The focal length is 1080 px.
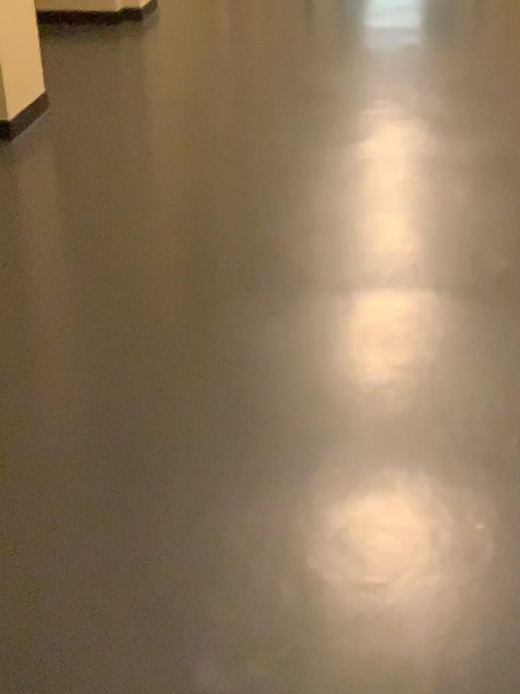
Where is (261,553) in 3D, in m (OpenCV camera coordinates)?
(0.01, 0.41, 2.23)

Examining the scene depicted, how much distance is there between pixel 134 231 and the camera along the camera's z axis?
3806 mm

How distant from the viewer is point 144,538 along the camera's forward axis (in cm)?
229

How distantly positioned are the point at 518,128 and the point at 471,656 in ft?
10.6

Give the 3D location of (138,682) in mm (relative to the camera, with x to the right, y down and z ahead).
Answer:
(-205, 572, 1942)

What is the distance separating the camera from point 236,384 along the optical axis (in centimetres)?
283

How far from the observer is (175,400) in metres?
2.78

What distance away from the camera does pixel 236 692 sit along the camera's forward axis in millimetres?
1913

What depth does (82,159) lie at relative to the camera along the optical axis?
4525 mm

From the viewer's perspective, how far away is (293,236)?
3713 millimetres

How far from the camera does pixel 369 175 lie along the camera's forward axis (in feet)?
13.9

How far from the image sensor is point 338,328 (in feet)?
10.1

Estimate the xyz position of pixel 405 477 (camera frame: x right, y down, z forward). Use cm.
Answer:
(33, 29, 244)
